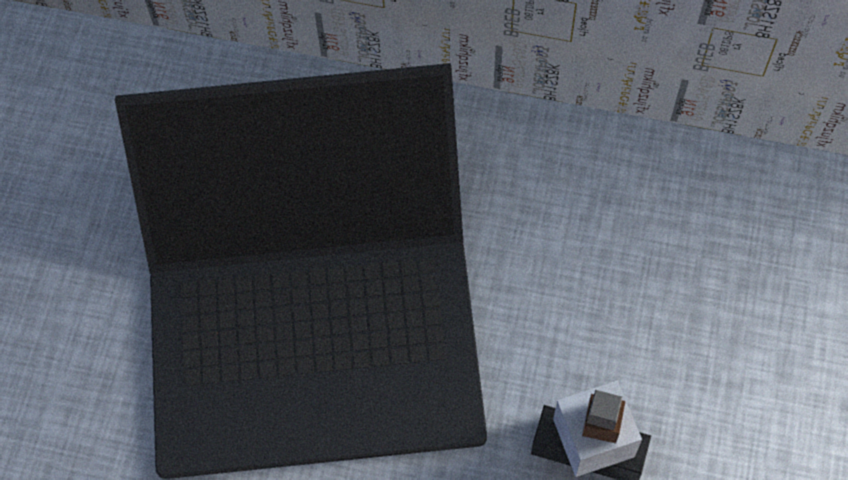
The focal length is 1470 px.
Let me know the depth of the laptop @ (x=304, y=270). A rough figure will do.
About 152 cm from the camera.

Any idea how far point (x=122, y=60) is from the cube @ (x=589, y=448)? A rough figure will do.
About 69 cm apart.

What is the direct line distance between the laptop @ (x=304, y=270) and point (x=306, y=416)? A rough figure will do.
Looks like 16 cm.

